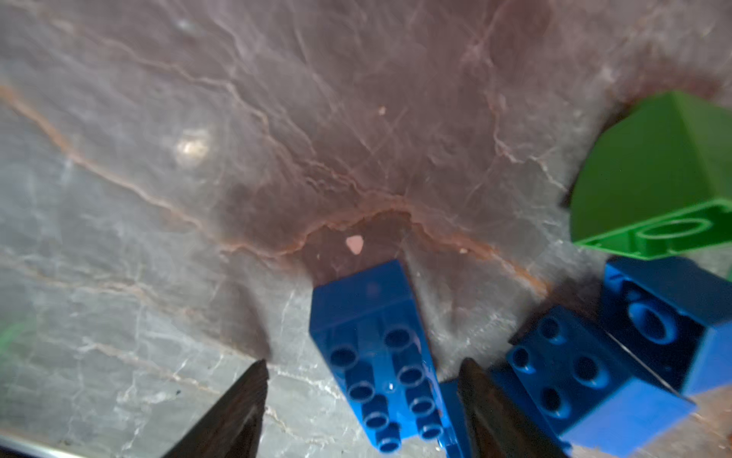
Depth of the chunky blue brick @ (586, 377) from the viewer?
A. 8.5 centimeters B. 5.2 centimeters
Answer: A
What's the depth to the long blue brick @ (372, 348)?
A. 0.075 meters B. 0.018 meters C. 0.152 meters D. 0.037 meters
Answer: A
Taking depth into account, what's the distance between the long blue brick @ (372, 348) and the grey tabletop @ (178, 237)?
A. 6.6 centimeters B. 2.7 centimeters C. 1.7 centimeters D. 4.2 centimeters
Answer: A
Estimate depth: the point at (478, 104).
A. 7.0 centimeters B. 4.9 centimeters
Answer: A
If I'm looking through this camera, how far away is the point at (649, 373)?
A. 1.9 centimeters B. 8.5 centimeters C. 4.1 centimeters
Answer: B
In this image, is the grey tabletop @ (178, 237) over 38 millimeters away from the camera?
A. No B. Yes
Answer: B
